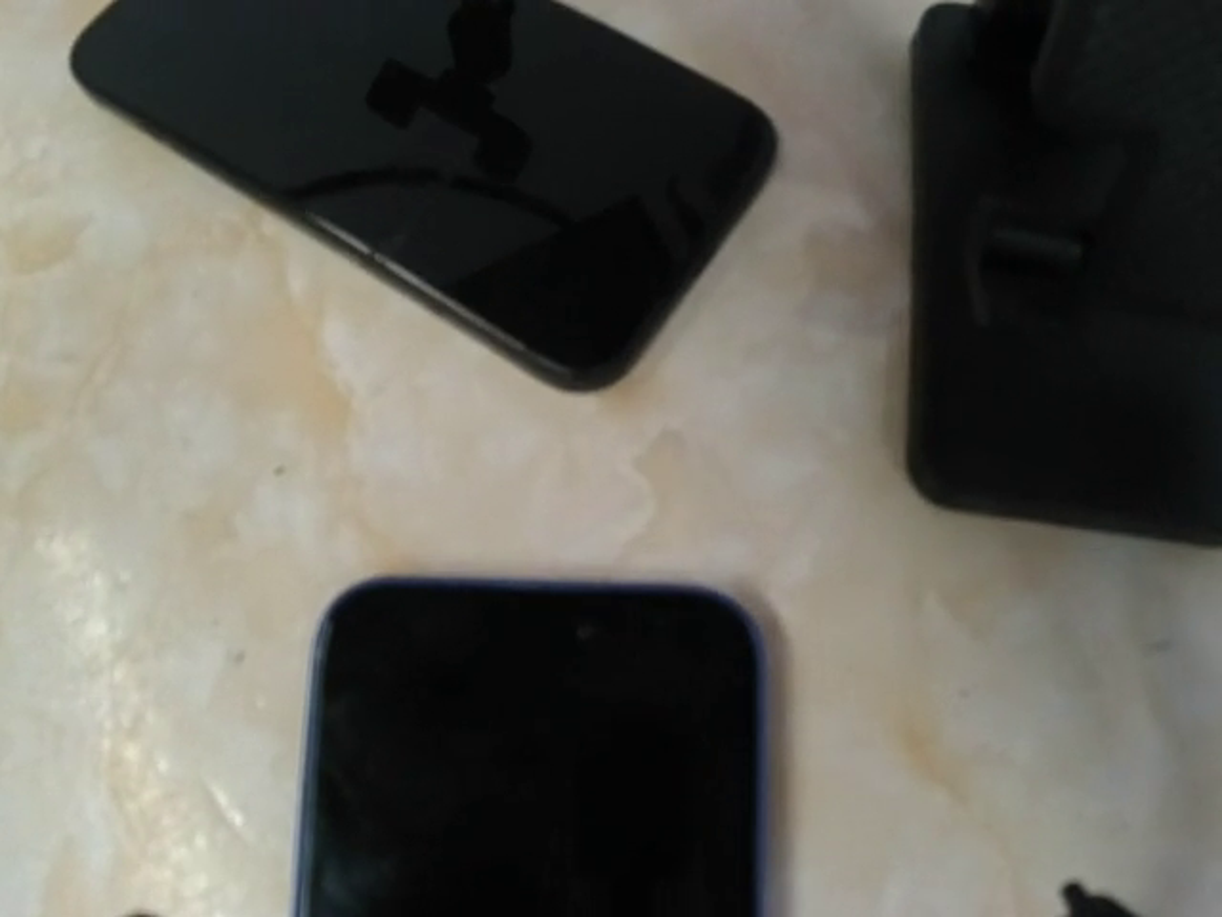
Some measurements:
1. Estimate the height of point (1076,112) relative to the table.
Its height is 2.4 in.
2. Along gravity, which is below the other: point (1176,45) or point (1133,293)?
It's point (1133,293).
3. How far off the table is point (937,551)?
Its height is 0.0 in.
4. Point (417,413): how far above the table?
Its height is 0.0 in.
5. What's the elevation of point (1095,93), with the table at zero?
Its height is 2.6 in.
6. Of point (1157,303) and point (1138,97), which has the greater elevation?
Point (1138,97) is higher.
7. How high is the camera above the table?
It's 6.3 in up.
